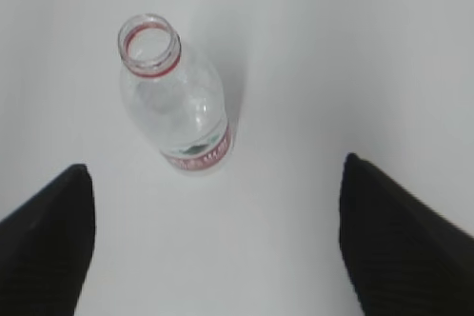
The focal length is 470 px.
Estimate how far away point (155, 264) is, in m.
0.409
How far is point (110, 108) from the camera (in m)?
0.461
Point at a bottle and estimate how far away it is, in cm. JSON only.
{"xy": [176, 99], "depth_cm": 28.8}
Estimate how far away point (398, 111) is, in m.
0.435
